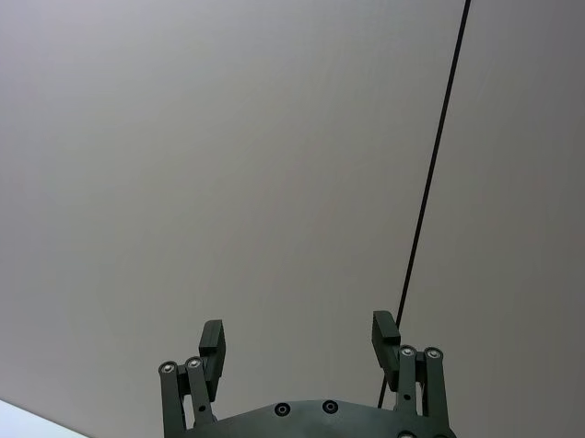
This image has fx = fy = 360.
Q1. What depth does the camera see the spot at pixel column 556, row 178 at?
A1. 30.1 cm

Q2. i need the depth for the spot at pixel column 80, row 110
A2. 43.8 cm

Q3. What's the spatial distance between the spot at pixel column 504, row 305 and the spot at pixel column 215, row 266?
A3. 29.2 cm

